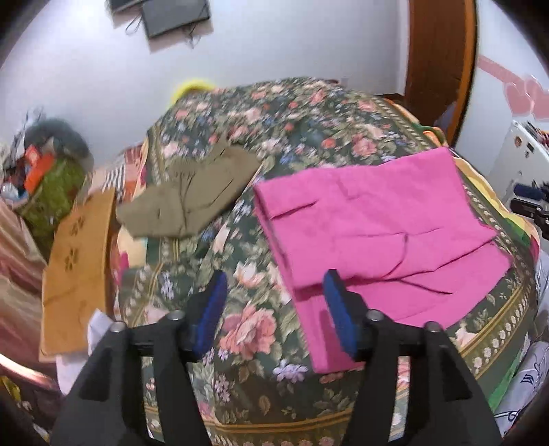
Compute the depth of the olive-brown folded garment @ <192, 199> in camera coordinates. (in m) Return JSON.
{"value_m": 0.423}
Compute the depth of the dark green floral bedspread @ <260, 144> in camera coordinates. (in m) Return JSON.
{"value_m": 0.394}
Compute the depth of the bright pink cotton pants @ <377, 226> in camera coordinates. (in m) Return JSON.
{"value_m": 0.219}
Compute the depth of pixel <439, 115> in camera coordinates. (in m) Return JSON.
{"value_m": 1.404}
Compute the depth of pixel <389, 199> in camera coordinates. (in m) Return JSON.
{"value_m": 0.243}
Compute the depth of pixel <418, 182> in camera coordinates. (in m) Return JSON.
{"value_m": 0.257}
